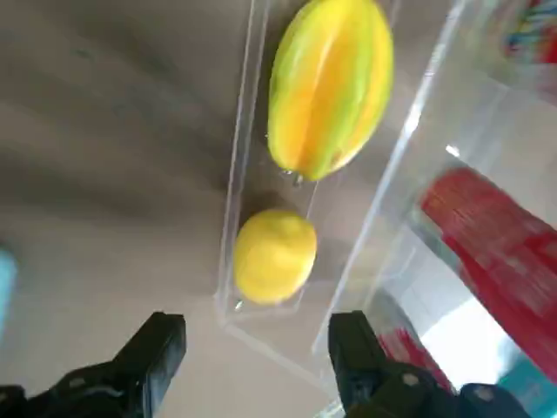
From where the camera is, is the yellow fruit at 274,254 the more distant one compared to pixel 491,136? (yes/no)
no
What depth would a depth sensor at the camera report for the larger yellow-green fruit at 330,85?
The larger yellow-green fruit at 330,85 sits about 17.4 centimeters away.
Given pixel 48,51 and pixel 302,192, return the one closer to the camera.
It's pixel 48,51.
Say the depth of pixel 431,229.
About 19.4 centimeters.
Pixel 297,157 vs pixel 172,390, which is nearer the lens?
Pretty sure it's pixel 297,157.
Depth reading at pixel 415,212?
Its depth is about 20.5 centimeters.
